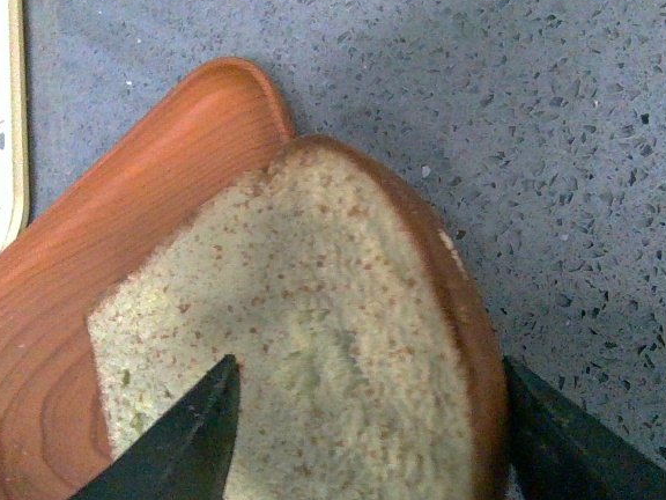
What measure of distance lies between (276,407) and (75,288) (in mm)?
154

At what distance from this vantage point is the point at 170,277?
5.57 inches

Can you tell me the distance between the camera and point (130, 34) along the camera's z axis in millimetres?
232

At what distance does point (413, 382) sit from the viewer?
86 mm

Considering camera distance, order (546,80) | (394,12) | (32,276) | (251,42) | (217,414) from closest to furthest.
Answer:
1. (217,414)
2. (546,80)
3. (394,12)
4. (251,42)
5. (32,276)

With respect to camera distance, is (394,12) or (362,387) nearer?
(362,387)

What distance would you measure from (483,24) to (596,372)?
9.6cm

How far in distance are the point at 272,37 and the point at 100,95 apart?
115 millimetres

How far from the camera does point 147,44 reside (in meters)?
0.221

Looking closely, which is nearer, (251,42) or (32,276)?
(251,42)

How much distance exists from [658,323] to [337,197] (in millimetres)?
74

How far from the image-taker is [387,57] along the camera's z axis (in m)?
0.146

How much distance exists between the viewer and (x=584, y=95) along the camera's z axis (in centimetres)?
11.3

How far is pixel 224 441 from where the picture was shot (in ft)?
0.295

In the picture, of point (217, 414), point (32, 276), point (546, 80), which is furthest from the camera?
point (32, 276)

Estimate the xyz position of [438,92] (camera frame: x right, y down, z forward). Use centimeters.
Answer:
(3.0, -4.5, 13.4)

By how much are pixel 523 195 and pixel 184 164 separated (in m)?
0.130

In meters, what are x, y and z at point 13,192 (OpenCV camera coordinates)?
(-0.185, -0.033, 0.263)

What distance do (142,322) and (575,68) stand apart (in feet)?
0.476

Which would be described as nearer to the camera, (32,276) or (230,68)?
(230,68)

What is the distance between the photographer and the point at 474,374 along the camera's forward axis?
81 mm

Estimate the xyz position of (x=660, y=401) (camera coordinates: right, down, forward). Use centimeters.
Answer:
(6.9, 3.2, 9.5)

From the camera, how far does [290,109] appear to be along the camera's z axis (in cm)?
16.3
